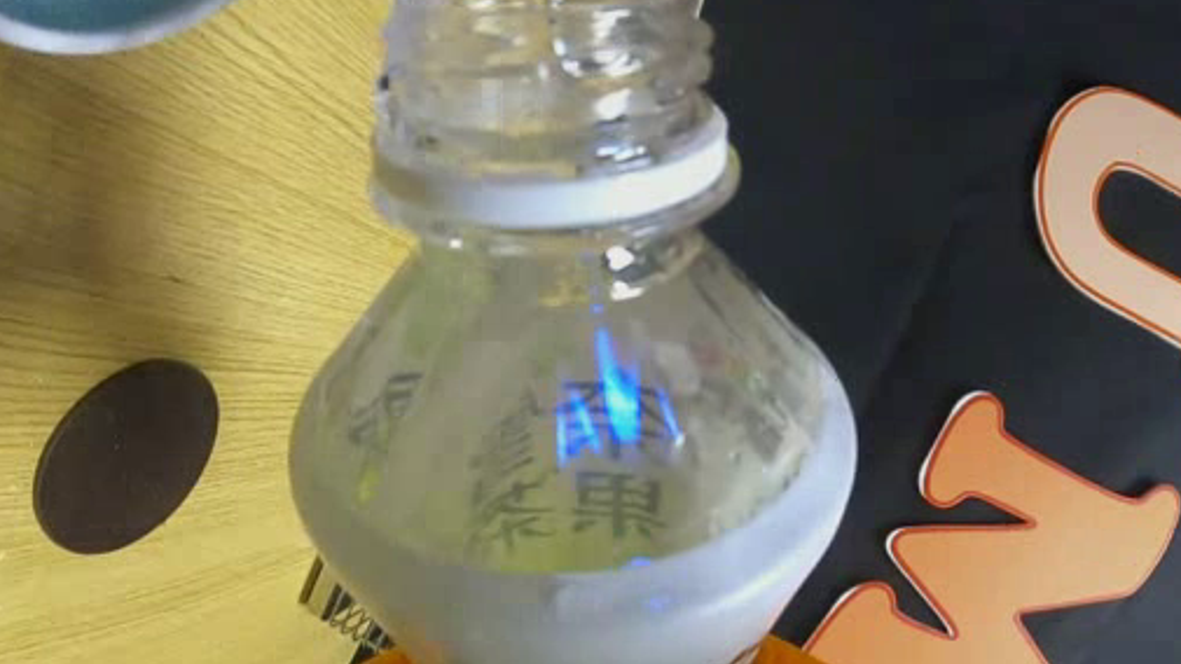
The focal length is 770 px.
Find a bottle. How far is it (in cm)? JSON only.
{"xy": [569, 464], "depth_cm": 6.9}
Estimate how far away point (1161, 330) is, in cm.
61.8
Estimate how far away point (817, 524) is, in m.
0.075
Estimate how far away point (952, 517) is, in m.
0.610
